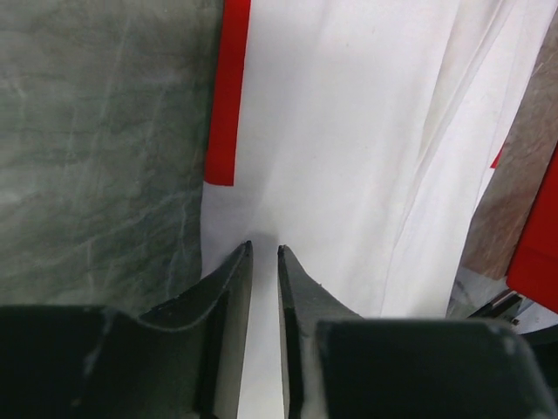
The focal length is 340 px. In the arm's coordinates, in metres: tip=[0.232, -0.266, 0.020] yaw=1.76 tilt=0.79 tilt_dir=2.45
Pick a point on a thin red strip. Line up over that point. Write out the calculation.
Thin red strip: pixel (220, 159)
Spot straight below the gripper: (253, 244)
Gap right in the picture ≈ -0.016 m
Gap up in the picture ≈ 0.043 m
Picture right, in the arm's axes = (cos(yaw), sin(yaw)) = (cos(1.76), sin(1.76)) = (-0.188, 0.982)
Picture up, in the arm's axes = (-sin(yaw), cos(yaw)) = (-0.982, -0.188)
Move = gap right · picture right + gap up · picture up = -0.016 · (-0.188, 0.982) + 0.043 · (-0.982, -0.188) = (-0.039, -0.024) m
Goal = tip + move = (0.232, -0.266) + (-0.039, -0.024) = (0.193, -0.290) m
Length of the move = √((-0.039)² + (-0.024)²) = 0.046 m
Lined up already (within 0.02 m)? 0.046 ≥ 0.02, so no
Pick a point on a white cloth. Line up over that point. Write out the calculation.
White cloth: pixel (378, 108)
Spot straight below the gripper: (253, 244)
Gap right in the picture ≈ 0.070 m
Gap up in the picture ≈ 0.056 m
Picture right, in the arm's axes = (cos(yaw), sin(yaw)) = (cos(1.76), sin(1.76)) = (-0.188, 0.982)
Picture up, in the arm's axes = (-sin(yaw), cos(yaw)) = (-0.982, -0.188)
Move = gap right · picture right + gap up · picture up = 0.070 · (-0.188, 0.982) + 0.056 · (-0.982, -0.188) = (-0.068, 0.058) m
Goal = tip + move = (0.232, -0.266) + (-0.068, 0.058) = (0.164, -0.208) m
Length of the move = √((-0.068)² + 0.058²) = 0.089 m
Lined up already (within 0.02 m)? 0.089 ≥ 0.02, so no
